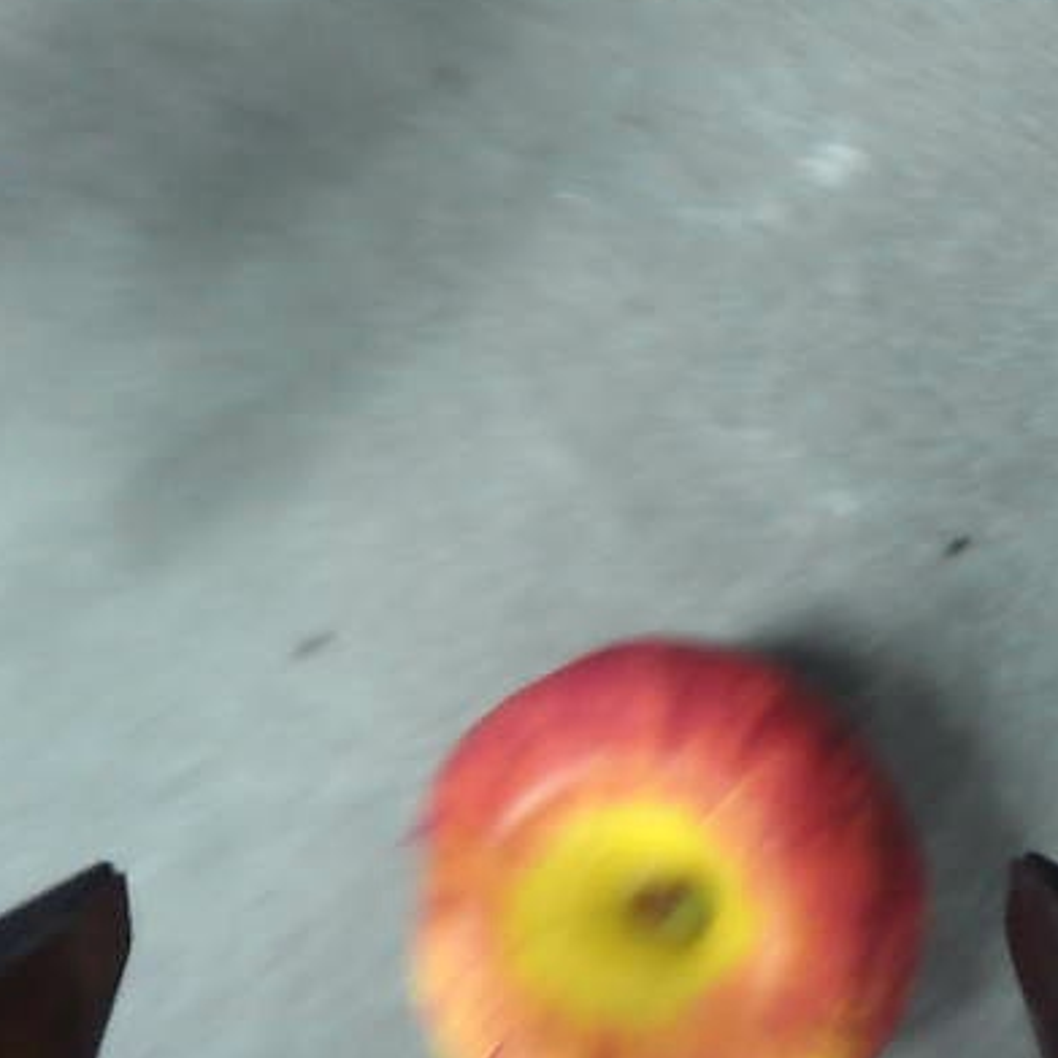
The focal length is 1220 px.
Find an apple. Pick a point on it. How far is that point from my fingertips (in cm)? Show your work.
Where the fingertips would meet: at (577, 897), depth ≈ 12.3 cm
Apple: at (669, 926), depth ≈ 15.4 cm
Forward = object depth - fingertip depth = 15.4 - 12.3 = 3.1 cm
Right of the fingertips ≈ 1.2 cm
Down from the fingertips ≈ 1.1 cm
Straight-line distance = sqrt(forward^2 + right^2 + down^2) = sqrt(3.1^2 + 1.2^2 + 1.1^2) = 3.5 cm
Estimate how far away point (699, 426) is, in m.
0.228
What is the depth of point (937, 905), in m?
0.202
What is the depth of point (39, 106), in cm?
28.0
